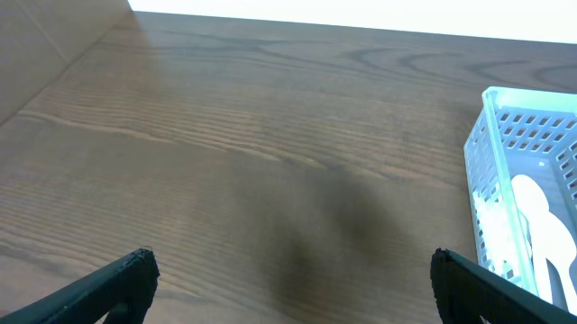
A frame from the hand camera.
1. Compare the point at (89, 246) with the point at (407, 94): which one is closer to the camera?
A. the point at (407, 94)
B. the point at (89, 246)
B.
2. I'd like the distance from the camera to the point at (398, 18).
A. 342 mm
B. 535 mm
B.
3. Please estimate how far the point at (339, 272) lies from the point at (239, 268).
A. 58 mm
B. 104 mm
B.
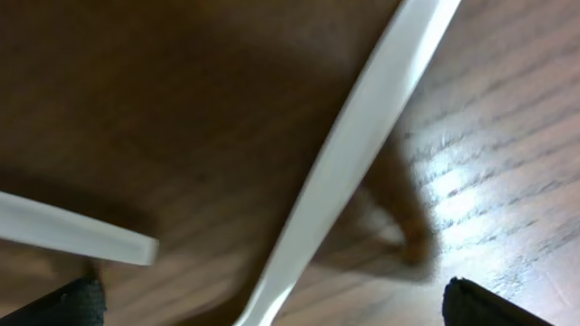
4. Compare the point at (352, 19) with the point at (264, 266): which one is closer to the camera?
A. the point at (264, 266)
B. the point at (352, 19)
B.
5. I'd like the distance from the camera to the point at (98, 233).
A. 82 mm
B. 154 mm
A.
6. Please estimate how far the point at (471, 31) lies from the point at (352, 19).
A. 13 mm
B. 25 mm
B.
